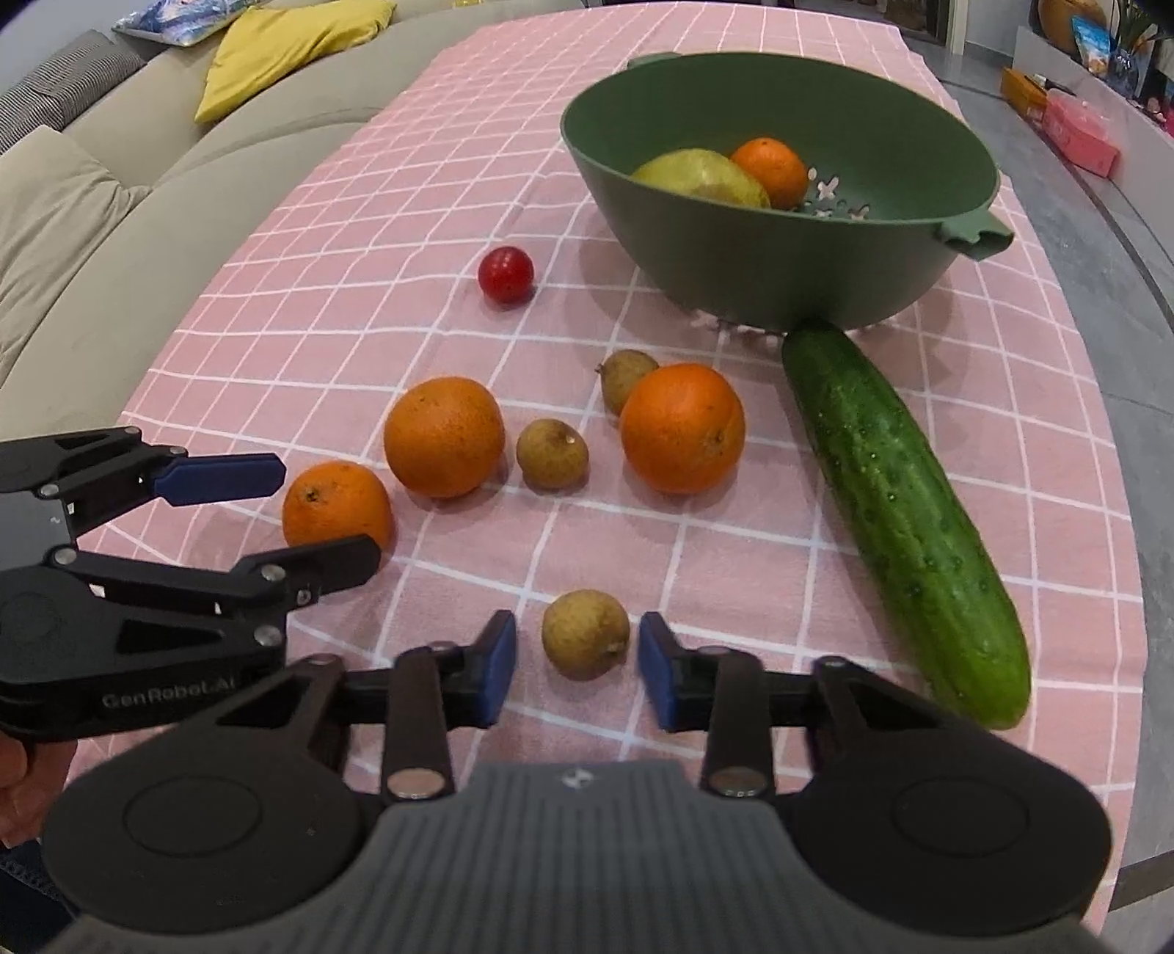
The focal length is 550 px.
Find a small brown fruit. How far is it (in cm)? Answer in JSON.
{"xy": [621, 369], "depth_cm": 19.6}
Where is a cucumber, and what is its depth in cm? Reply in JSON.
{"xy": [943, 594], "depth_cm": 12.8}
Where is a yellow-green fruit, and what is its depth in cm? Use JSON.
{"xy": [585, 624], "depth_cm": 14.3}
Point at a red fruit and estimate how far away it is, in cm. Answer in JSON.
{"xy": [507, 269], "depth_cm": 24.6}
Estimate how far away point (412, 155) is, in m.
0.389
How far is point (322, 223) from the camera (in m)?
0.357
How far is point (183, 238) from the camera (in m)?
0.437
